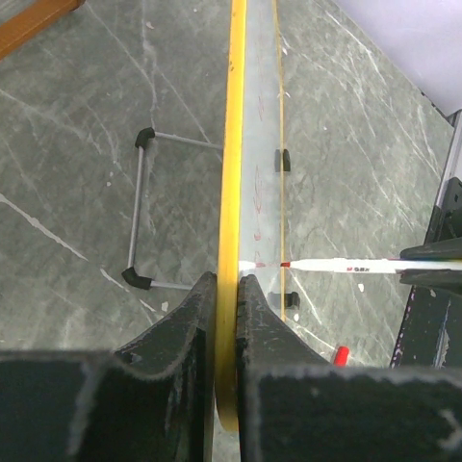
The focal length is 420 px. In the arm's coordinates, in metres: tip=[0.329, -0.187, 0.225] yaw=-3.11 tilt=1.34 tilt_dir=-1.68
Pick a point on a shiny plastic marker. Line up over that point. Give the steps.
Shiny plastic marker: at (329, 265)
Where the gripper would land: (104, 353)
Error right in the image ≈ 0.115 m
Error up in the image ≈ 0.050 m
Image right, in the arm's axes = (cos(yaw), sin(yaw)) = (cos(-3.11), sin(-3.11)) = (-1.000, -0.032)
Image up, in the arm's axes = (-sin(yaw), cos(yaw)) = (0.032, -1.000)
Move = error right * image right + error up * image up = 0.115 * (-1.000, -0.032) + 0.050 * (0.032, -1.000) = (-0.113, -0.054) m
Target = tip + move = (0.329, -0.187) + (-0.113, -0.054) = (0.216, -0.241) m
Length of the move = sqrt((-0.113)^2 + (-0.054)^2) = 0.125 m
Lined up before the move (within 0.02 m)? 0.125 >= 0.02, so no
